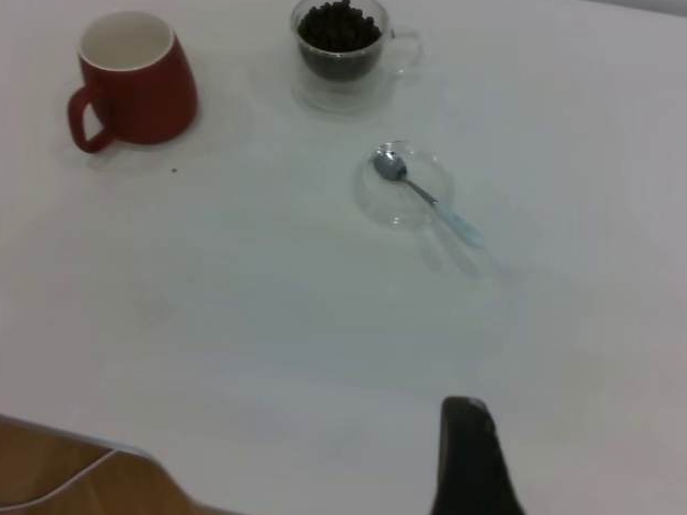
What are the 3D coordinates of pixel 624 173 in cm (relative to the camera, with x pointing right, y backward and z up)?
(24.6, -59.1, 7.4)

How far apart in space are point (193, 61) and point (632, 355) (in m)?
0.479

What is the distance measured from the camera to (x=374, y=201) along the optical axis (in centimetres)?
57.4

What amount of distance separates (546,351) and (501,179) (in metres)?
0.164

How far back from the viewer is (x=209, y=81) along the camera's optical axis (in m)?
0.648

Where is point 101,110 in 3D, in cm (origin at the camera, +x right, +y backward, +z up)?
(-20.6, -57.0, 12.5)

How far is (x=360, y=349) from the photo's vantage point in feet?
1.641

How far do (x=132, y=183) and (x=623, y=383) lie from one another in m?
0.427

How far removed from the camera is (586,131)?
617 millimetres

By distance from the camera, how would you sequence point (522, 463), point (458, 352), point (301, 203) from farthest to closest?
point (301, 203) > point (458, 352) > point (522, 463)

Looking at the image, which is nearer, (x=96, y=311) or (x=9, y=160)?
(x=96, y=311)

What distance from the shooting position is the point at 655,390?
1.588 ft

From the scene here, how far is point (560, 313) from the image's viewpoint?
1.697 feet

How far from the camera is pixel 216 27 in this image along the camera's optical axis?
0.689 metres

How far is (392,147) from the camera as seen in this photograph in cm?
60.6

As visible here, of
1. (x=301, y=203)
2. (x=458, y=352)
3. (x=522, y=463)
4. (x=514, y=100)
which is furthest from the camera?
(x=514, y=100)

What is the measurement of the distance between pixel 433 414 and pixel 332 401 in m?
0.073

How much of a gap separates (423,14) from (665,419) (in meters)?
0.456

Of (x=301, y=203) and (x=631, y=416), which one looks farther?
(x=301, y=203)

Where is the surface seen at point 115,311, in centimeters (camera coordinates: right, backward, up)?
(-17.6, -51.5, -4.2)

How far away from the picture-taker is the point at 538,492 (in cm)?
44.6

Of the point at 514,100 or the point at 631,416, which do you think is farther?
the point at 514,100

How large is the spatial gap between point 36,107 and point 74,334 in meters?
0.247
